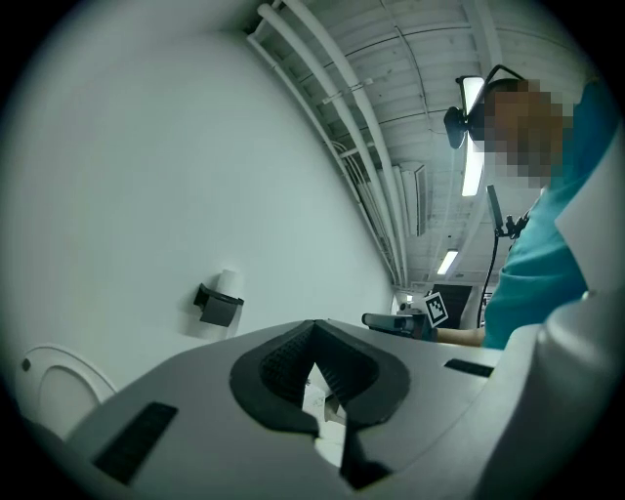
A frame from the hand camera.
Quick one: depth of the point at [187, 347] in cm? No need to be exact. 45
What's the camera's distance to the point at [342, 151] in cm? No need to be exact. 127
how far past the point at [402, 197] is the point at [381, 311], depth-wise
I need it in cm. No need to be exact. 172
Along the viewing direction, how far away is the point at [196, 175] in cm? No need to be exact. 48
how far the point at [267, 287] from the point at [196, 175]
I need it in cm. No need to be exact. 65
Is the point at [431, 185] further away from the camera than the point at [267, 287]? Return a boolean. True
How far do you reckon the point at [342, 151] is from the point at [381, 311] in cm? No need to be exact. 348
